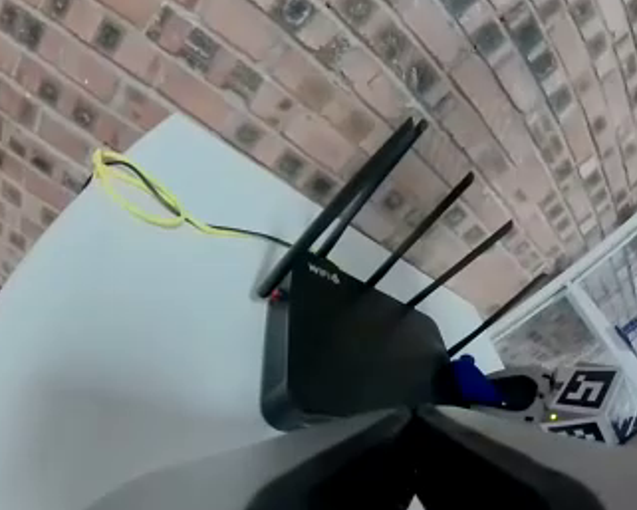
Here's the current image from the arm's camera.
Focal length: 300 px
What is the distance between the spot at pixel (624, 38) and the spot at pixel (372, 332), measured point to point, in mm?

Just about 705 mm.

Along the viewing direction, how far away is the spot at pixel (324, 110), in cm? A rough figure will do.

About 44 cm.

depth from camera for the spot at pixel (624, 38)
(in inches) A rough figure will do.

The camera is 12 in from the spot at pixel (624, 38).

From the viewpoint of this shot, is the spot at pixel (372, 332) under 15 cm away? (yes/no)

no

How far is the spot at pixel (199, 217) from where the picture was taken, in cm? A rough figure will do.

The depth is 34 cm.

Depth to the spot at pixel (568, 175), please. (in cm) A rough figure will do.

Estimated at 50 cm.

